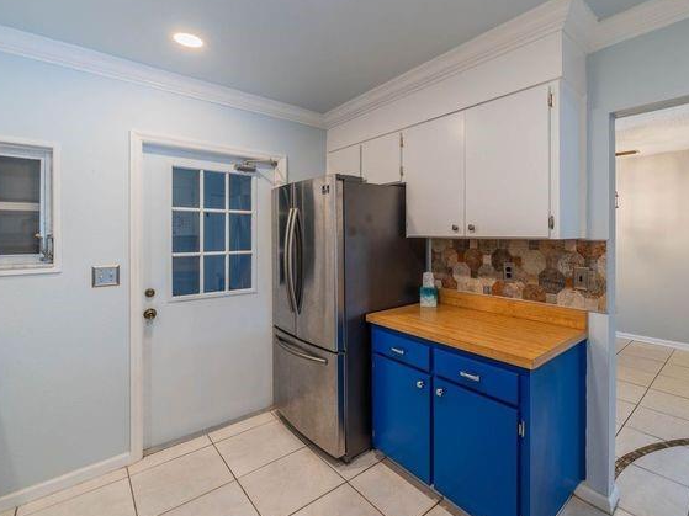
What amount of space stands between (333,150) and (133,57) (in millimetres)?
1445

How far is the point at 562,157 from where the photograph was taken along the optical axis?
58.7 inches

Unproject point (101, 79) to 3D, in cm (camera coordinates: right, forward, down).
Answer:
(-139, 225, -107)

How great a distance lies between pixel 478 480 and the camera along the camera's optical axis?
164 cm

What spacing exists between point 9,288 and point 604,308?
308 cm

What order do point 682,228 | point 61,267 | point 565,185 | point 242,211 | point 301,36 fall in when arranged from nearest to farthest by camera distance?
1. point 565,185
2. point 301,36
3. point 61,267
4. point 242,211
5. point 682,228

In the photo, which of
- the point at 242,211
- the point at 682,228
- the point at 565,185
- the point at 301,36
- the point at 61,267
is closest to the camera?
the point at 565,185

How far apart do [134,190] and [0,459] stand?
1520 millimetres

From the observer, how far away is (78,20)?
185cm

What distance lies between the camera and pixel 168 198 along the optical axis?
2564mm

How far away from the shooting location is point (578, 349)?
1691 mm

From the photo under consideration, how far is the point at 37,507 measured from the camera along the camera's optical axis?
2.18 m

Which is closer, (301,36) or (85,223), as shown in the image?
(301,36)

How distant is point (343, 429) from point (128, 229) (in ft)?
5.87

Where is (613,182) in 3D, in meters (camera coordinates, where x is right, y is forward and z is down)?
(1.40, 1.59, -0.39)

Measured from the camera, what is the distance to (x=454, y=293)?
2.43 metres

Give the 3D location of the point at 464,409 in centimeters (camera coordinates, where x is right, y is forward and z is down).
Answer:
(60, 168, 73)

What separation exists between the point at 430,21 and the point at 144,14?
1.37m

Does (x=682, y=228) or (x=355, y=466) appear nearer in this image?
(x=355, y=466)

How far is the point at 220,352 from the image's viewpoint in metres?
2.79

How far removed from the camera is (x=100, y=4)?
5.61 ft

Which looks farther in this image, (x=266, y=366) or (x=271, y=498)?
(x=266, y=366)

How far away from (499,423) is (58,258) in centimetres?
245
